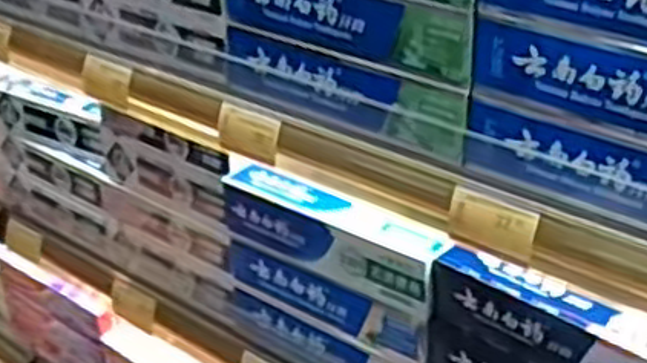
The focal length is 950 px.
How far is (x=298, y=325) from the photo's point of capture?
859mm

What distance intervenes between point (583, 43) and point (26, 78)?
771mm

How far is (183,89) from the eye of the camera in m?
0.839

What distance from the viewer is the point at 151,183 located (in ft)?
3.148

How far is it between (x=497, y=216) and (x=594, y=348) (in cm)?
11.1

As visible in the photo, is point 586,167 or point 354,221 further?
point 354,221

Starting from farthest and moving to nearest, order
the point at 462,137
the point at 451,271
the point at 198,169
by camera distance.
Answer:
1. the point at 198,169
2. the point at 451,271
3. the point at 462,137

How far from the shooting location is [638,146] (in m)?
0.560

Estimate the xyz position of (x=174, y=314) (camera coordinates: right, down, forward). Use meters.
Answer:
(-0.155, 0.139, 1.006)

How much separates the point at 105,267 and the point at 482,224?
553 mm

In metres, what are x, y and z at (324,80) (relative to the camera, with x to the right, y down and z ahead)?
(0.001, -0.078, 0.728)

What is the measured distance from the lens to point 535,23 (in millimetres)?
581

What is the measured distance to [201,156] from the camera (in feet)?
2.909

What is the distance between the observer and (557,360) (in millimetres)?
662

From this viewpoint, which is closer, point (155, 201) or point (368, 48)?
point (368, 48)

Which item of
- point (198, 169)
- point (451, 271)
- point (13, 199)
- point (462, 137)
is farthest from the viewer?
point (13, 199)

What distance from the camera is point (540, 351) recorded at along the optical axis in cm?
67.0

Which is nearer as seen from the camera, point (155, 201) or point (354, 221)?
point (354, 221)

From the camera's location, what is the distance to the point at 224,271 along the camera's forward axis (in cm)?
91.7

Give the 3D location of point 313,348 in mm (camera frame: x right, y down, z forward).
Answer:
(-8, 149, 852)

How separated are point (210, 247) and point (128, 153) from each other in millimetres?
135

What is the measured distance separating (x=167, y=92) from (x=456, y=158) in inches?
12.36

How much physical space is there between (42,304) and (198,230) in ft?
1.276
